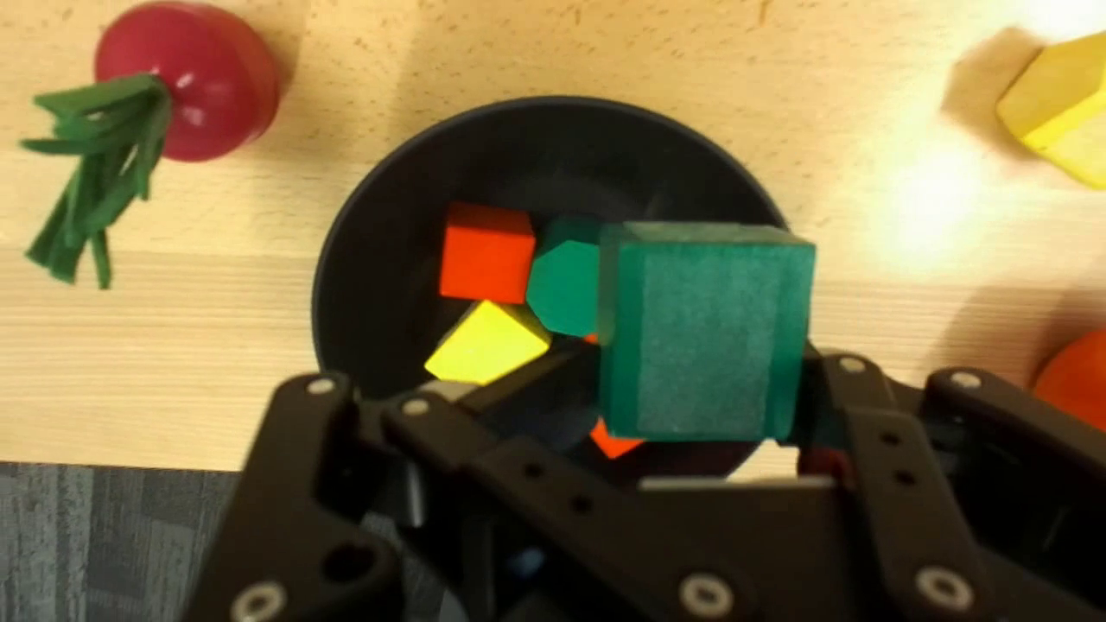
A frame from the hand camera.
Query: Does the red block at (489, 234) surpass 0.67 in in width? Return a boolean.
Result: true
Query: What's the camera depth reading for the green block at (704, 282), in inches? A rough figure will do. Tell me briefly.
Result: Depth: 5 in.
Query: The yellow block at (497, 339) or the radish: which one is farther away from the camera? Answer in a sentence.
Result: The yellow block is farther.
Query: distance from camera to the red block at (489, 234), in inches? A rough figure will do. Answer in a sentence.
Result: Its depth is about 9 in.
